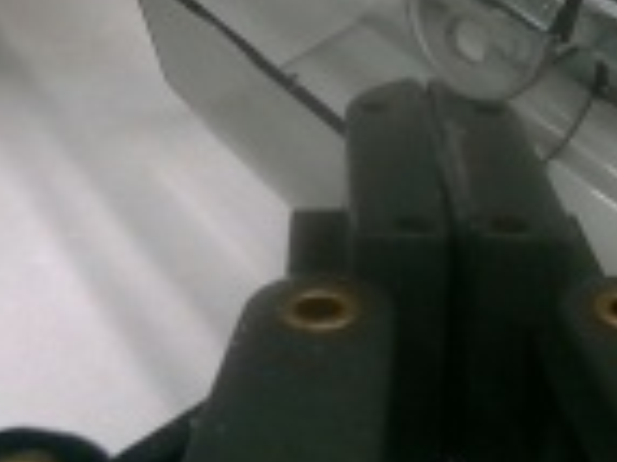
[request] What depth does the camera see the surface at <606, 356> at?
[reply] It's 6.5 cm away.
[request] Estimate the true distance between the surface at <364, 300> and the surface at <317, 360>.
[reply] It comes to 0.8 cm.
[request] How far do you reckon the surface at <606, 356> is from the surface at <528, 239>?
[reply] Close to 1.3 cm.
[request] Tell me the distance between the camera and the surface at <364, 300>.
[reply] The camera is 7.4 cm from the surface at <364, 300>.
